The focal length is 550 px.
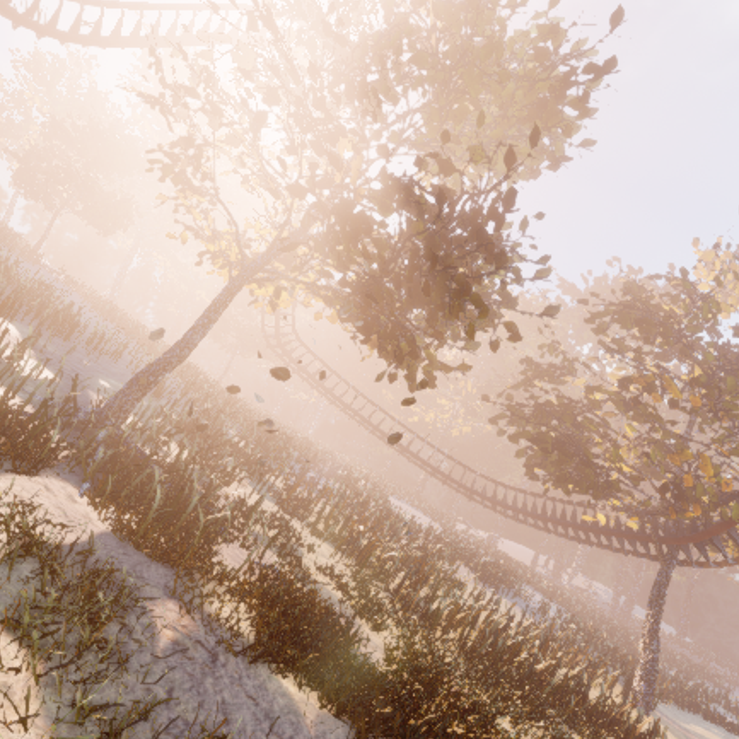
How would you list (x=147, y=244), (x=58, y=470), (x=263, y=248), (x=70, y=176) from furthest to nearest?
(x=263, y=248)
(x=147, y=244)
(x=70, y=176)
(x=58, y=470)

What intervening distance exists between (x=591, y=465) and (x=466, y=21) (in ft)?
58.5

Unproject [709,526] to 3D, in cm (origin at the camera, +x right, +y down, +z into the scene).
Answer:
(1330, 621, 2378)

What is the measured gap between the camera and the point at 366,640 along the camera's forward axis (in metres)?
11.5

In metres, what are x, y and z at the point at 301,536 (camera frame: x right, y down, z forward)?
(-2.12, 4.93, 16.13)

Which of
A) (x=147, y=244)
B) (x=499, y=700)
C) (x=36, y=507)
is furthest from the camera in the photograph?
(x=147, y=244)

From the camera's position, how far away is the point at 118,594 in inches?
257

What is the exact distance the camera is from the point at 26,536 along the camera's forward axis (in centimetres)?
668

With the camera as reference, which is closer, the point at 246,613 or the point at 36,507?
the point at 36,507

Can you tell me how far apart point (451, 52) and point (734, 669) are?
95.4 metres

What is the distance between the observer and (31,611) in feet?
17.8

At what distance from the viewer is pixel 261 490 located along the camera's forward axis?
1916cm

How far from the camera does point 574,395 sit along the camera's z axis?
68.6m

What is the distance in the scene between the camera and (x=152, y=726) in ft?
16.5

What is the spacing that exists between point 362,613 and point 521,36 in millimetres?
15062

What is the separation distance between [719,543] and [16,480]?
2509cm

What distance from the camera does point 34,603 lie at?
17.3 ft

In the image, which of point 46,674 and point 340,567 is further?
point 340,567

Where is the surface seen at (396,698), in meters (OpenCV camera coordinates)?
(0.37, 5.25, 8.94)

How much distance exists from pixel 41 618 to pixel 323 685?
4.27 m

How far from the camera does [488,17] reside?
42.7 feet

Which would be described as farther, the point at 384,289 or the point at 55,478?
the point at 384,289

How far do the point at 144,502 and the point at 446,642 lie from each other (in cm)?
899
